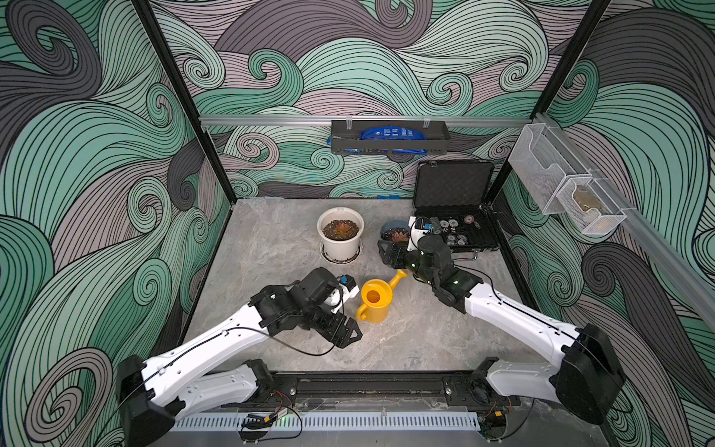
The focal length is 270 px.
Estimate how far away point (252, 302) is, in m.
0.494
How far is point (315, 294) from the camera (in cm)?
54.6
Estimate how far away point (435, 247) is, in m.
0.596
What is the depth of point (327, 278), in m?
0.540
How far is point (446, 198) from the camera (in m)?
1.133
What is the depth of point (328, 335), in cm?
60.2
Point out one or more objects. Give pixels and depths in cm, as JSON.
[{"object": "red-green succulent in white pot", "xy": [337, 230], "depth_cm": 97.9}]
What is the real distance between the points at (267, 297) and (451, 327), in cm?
63.2
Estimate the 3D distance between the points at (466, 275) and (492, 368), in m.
0.249
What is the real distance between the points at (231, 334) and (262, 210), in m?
0.796
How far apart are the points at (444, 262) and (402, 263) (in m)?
0.142
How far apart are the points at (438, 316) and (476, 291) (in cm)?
37.6
